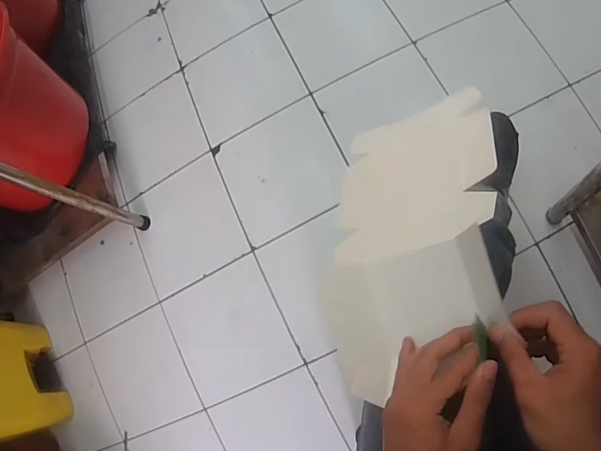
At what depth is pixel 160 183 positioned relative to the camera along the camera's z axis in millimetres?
1287

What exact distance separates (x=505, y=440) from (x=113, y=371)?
113.6 centimetres

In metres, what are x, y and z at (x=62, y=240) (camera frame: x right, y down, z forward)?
(-0.673, 0.043, 1.216)

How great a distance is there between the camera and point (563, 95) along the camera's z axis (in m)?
1.021

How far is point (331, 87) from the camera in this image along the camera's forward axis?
3.898 ft

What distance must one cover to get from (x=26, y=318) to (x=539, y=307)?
60.50 inches

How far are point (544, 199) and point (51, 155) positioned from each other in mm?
1213

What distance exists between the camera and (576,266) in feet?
3.031

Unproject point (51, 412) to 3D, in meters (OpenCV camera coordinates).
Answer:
(-0.745, 0.538, 1.174)

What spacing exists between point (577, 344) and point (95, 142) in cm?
125.7

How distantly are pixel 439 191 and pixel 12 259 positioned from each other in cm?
126.4

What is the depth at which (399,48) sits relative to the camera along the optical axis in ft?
3.839

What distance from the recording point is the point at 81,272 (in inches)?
51.32

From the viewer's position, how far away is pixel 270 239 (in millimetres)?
1161

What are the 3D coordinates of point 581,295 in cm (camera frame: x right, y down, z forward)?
(61.5, 16.0, 91.0)

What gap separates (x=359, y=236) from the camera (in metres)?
0.439

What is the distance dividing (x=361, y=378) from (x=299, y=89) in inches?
36.88

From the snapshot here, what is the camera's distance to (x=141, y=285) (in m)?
1.244
